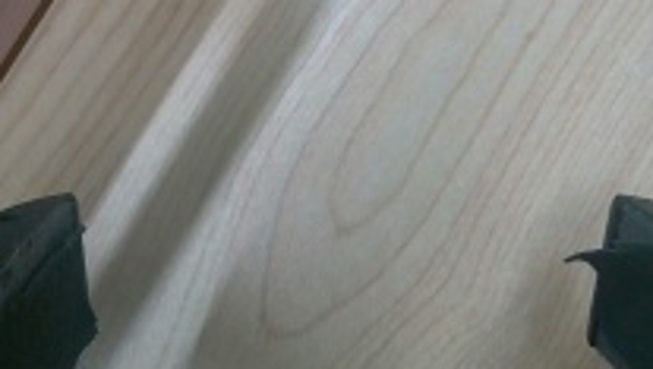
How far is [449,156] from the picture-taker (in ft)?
0.394

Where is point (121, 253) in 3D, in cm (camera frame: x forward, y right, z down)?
(12.3, -3.8, 1.3)

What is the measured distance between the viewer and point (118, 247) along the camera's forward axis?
0.406 feet

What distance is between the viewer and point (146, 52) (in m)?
0.133

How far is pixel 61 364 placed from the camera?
89 millimetres

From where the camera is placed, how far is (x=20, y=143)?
132 millimetres

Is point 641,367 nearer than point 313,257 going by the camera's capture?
Yes

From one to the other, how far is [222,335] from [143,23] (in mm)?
63

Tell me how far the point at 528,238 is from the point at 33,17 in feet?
0.345

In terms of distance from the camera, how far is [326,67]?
12.7cm

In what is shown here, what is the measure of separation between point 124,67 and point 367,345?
0.070m

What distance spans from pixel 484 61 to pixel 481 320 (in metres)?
0.045

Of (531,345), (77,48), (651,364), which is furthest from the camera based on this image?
(77,48)

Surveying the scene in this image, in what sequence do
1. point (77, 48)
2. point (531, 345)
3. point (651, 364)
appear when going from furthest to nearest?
point (77, 48)
point (531, 345)
point (651, 364)

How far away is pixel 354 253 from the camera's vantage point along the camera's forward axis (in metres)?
0.118

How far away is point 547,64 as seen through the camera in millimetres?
122

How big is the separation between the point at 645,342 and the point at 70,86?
109 mm

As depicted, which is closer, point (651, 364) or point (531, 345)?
point (651, 364)

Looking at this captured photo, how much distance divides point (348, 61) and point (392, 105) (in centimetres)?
1.2

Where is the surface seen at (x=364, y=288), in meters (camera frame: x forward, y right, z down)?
(0.116, 0.006, 0.018)

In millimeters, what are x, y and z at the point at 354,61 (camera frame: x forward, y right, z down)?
(127, 5, -22)

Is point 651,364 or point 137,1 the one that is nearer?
point 651,364

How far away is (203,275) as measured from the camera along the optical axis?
12.0cm
